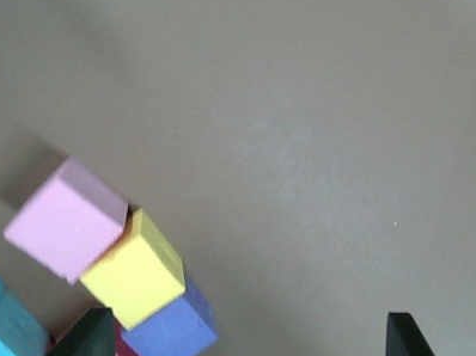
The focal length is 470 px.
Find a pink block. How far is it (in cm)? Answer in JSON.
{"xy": [73, 218], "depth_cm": 33.8}
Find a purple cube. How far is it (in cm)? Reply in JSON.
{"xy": [171, 337], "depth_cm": 39.8}
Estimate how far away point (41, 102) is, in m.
0.371
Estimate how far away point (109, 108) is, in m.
0.385
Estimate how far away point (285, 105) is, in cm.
42.4
